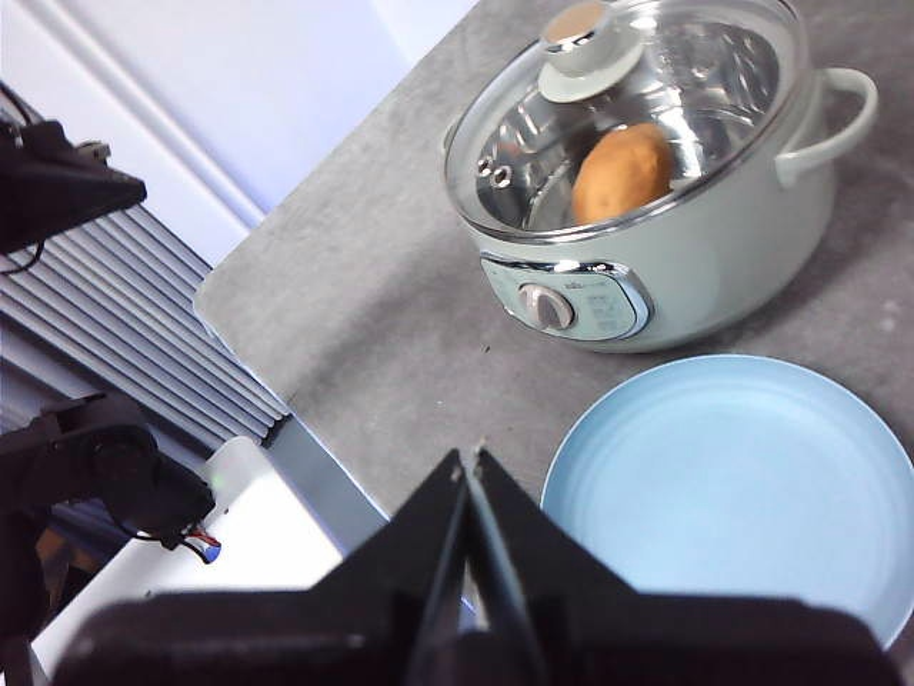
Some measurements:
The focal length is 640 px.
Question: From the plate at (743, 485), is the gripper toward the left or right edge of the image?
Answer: Left.

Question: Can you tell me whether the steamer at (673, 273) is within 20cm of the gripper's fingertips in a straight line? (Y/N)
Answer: N.

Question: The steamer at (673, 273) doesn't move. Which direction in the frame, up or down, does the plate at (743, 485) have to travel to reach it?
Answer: Up.

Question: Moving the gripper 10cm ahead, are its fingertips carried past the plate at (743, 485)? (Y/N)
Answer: N.

